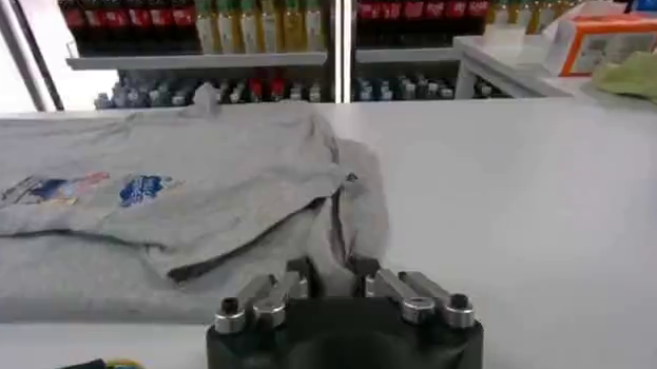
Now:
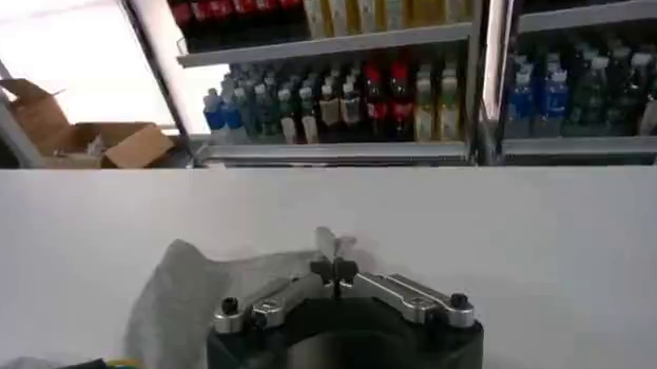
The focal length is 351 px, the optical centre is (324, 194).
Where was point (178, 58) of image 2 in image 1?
[68, 60]
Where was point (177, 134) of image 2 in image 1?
hidden
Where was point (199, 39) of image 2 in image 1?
[94, 44]
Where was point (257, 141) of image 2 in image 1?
hidden
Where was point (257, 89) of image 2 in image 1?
[152, 94]
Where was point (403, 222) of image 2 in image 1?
[265, 120]
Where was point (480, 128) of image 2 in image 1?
hidden
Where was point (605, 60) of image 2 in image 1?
[414, 85]
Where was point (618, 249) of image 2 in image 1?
[359, 122]
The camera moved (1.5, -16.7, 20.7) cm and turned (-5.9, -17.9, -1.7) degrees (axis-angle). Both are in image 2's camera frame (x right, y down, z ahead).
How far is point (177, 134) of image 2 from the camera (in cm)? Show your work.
Match in image 1: hidden, so can't triangulate
Depth ~ 215.0 cm
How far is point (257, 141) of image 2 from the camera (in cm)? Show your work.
Match in image 1: hidden, so can't triangulate
Depth ~ 123.6 cm
